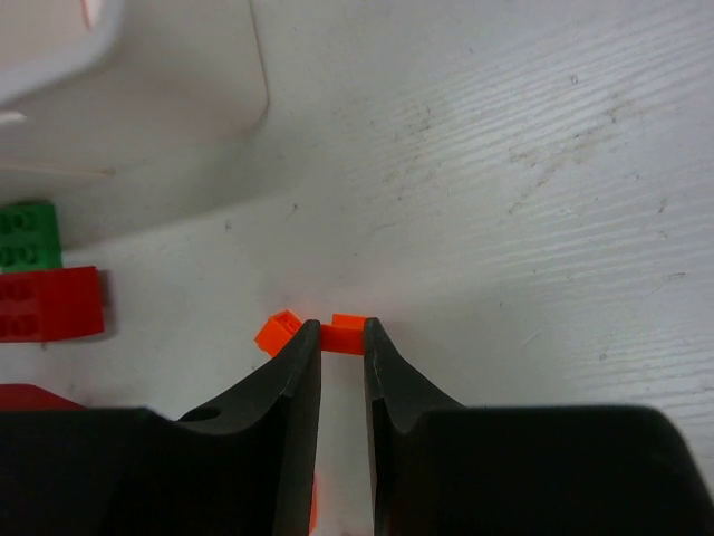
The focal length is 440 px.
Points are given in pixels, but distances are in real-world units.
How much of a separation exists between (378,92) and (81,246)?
162mm

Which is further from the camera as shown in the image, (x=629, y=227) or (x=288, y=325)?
(x=288, y=325)

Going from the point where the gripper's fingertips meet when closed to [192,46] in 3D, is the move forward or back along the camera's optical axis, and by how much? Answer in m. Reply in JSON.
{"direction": "back", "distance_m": 0.031}

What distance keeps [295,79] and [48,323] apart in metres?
0.150

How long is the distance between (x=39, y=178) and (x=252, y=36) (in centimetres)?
10.6

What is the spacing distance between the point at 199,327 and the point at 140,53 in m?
0.129

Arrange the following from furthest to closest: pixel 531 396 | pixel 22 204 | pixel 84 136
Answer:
pixel 22 204 > pixel 531 396 > pixel 84 136

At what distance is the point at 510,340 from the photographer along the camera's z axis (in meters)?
0.165

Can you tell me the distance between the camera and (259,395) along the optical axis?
0.276 feet

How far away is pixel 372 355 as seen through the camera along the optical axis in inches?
4.30

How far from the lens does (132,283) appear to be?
0.210 metres

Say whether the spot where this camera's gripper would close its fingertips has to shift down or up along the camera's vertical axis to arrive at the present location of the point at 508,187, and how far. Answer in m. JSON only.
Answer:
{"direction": "up", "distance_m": 0.050}

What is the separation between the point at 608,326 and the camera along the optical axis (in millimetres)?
156

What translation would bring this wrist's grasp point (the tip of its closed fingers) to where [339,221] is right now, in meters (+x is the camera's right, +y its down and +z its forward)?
(-0.003, -0.039, 0.030)

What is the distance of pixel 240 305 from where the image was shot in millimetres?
195

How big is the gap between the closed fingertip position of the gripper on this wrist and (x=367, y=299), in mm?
32

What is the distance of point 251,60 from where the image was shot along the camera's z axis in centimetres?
16.5

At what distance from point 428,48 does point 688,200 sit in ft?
0.343

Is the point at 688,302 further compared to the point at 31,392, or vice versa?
the point at 31,392

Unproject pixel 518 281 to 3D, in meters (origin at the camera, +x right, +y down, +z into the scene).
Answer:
(0.059, 0.004, 0.163)

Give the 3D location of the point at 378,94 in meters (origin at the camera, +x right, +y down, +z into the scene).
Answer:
(0.008, -0.068, 0.170)

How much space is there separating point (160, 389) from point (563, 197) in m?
0.196

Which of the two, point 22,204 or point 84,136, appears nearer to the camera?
point 84,136

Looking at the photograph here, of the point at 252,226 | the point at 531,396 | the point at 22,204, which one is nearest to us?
the point at 531,396

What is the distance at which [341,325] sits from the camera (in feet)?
0.529

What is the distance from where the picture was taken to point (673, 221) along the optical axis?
0.484ft

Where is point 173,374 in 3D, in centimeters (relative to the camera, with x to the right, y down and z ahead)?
(-8.8, 4.9, 20.8)
